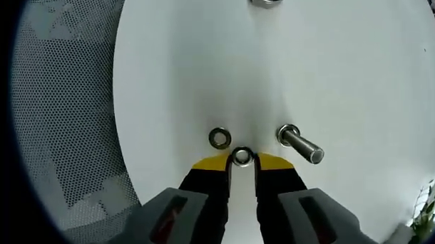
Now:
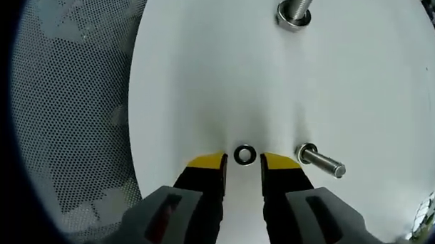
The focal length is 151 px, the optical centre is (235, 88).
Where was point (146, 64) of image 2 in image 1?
[126, 56]
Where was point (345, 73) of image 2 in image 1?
[330, 49]
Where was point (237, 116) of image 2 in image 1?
[211, 99]
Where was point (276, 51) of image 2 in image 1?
[250, 29]
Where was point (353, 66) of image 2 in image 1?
[340, 41]
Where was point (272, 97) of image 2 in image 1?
[247, 77]
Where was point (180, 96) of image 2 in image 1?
[157, 83]
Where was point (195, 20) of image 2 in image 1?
[169, 8]
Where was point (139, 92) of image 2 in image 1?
[122, 84]
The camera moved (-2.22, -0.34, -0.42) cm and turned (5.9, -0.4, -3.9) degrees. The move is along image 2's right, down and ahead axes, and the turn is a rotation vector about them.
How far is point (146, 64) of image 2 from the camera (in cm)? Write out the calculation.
In image 1: (126, 56)
Lens distortion: too large to triangulate
Estimated depth: about 14.6 cm
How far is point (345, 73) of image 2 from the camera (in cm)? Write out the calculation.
In image 1: (330, 49)
Lens distortion: too large to triangulate
Estimated depth: about 13.8 cm
